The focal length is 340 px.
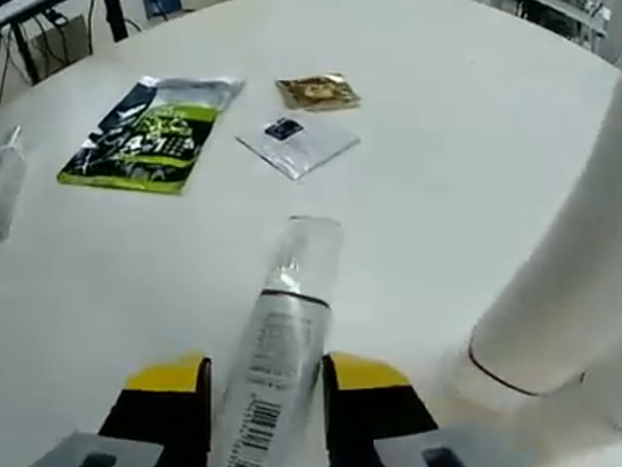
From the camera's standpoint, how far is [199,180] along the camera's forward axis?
0.206 meters

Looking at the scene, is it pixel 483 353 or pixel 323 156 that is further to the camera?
pixel 323 156

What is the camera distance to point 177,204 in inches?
7.57

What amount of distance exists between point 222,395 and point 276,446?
0.044 metres

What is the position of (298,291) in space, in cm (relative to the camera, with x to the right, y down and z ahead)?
(-0.4, 2.2, 12.7)

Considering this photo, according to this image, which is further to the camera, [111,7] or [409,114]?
[111,7]

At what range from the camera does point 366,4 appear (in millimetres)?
530

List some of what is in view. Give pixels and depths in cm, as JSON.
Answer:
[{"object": "barcode", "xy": [260, 427], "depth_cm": 9.3}, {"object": "round white table", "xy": [478, 79], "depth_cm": 32.5}]

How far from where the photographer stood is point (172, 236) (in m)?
0.177

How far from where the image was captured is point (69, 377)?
0.120 m

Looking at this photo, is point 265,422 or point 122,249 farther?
point 122,249

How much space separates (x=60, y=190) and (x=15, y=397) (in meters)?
0.155

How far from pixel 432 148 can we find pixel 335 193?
9.0 cm

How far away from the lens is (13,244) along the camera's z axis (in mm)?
165

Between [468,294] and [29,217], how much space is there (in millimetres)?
284

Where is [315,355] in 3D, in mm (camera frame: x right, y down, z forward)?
(2, 43, 115)

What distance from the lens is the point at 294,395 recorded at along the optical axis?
0.335ft

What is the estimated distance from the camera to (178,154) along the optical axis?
22.0 centimetres
